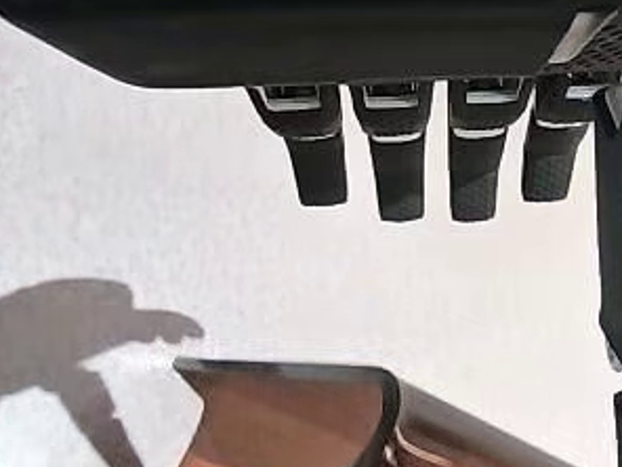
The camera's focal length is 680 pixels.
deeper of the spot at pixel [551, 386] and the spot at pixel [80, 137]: The spot at pixel [551, 386]
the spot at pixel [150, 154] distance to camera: 62.0 cm
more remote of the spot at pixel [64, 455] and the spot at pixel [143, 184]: The spot at pixel [143, 184]
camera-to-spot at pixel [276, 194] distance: 67.5 cm
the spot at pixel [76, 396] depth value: 53.8 cm
